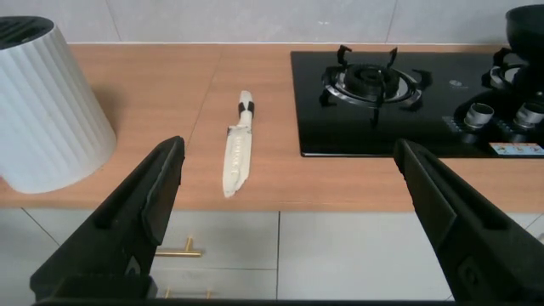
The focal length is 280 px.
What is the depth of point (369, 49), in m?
0.761
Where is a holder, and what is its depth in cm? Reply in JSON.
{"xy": [47, 106], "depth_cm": 34.8}
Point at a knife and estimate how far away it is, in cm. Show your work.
Position in the image: (238, 153)
Endpoints: (226, 143), (251, 145)
Span in pixels = √((251 − 226)² + (145 − 143)²) = 25 px
Physical span ≈ 4.0 cm
Distance from the camera = focal length × physical span / span in pixels = 280 × 4.0 / 25 = 44.8 cm
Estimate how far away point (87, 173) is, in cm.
42.1
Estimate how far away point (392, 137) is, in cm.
48.4
